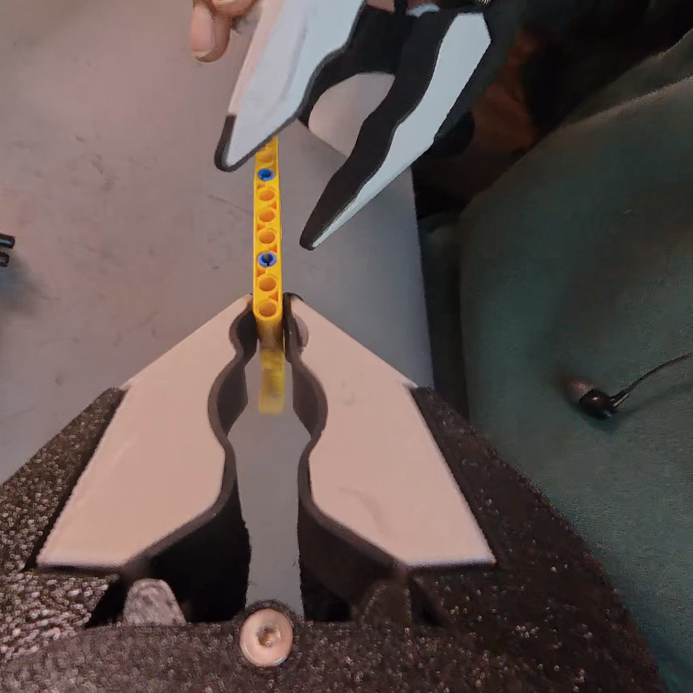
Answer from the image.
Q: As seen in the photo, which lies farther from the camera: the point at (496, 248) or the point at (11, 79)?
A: I think the point at (496, 248).
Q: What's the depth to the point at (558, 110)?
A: Roughly 37.3 centimeters from the viewpoint.
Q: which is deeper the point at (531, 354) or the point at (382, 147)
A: The point at (531, 354) is further away.
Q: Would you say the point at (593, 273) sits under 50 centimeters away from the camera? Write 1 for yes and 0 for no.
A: 1
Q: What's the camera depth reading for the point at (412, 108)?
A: That's 16.8 centimeters.
